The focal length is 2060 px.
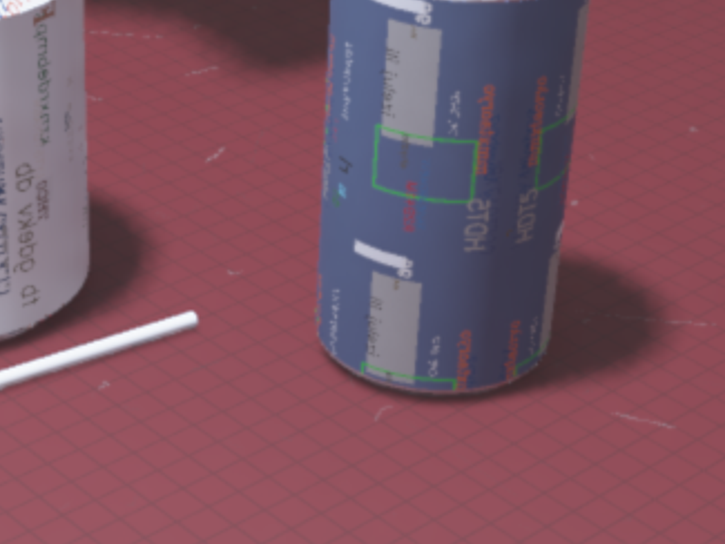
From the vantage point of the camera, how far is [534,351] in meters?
0.56

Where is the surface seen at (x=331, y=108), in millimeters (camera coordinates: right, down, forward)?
(-8, -43, 537)

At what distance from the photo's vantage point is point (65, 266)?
1.883ft

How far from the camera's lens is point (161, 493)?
1.689 ft

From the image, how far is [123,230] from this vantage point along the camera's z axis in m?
0.63

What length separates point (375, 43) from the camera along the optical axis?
510mm

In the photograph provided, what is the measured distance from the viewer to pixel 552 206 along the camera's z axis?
1.775ft

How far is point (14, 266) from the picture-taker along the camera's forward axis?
1.824ft

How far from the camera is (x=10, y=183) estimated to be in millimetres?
543

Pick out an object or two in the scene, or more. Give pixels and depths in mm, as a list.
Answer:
- can [449,137]: 515 mm
